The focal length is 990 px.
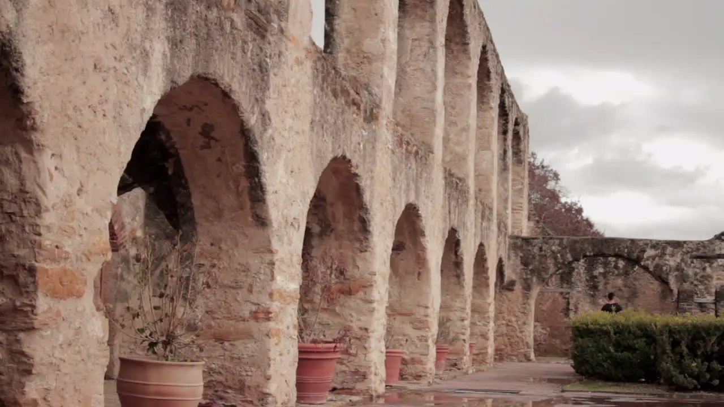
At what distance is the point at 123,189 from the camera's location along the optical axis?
31.3 ft

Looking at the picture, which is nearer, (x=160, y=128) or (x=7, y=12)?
(x=7, y=12)

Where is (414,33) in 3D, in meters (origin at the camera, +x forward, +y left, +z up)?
(13.52, -0.71, 2.32)

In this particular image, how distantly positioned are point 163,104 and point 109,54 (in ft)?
5.94

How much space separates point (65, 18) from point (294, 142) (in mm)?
3243

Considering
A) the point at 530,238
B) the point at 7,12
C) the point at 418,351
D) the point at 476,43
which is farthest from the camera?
the point at 530,238

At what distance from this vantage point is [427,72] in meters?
13.4

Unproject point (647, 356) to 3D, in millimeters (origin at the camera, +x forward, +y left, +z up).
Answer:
(13039, -3750, -2014)

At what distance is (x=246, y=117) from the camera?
7.16m

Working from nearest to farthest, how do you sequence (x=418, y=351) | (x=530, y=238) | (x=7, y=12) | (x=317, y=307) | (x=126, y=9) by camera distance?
(x=7, y=12) → (x=126, y=9) → (x=317, y=307) → (x=418, y=351) → (x=530, y=238)

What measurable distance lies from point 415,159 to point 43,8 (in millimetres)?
7686

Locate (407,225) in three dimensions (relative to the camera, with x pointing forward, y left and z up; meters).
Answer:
(12.59, -0.58, -0.28)

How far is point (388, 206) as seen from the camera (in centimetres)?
1085

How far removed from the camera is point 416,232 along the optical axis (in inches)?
494

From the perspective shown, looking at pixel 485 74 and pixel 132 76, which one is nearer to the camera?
pixel 132 76

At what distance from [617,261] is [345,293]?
16.4 meters

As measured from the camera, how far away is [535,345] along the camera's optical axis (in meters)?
24.4

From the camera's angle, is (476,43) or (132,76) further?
(476,43)

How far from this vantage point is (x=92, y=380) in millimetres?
5184

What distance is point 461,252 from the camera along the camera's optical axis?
1542cm

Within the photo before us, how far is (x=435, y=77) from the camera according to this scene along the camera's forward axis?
13.4 m

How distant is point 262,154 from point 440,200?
20.6ft

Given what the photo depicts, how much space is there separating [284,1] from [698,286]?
15.3 meters
